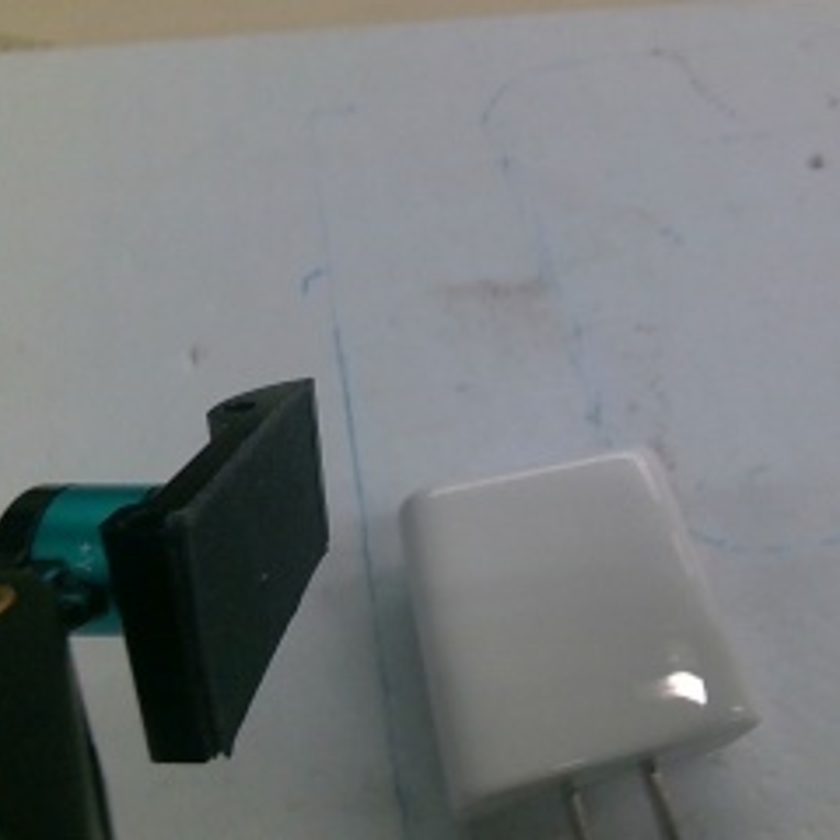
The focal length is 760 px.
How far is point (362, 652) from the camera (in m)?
0.139
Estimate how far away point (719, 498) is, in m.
0.160
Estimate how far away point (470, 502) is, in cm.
12.7
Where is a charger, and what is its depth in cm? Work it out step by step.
Position in the image: (579, 624)
Opposite edges: (544, 470), (605, 776)
Apparent size = sqrt((605 - 544)**2 + (776 - 470)**2) = 312 px
Real size ~ 4.8 cm
Distance = focal length * real size / apparent size = 760 * 4.8 / 312 = 11.7 cm
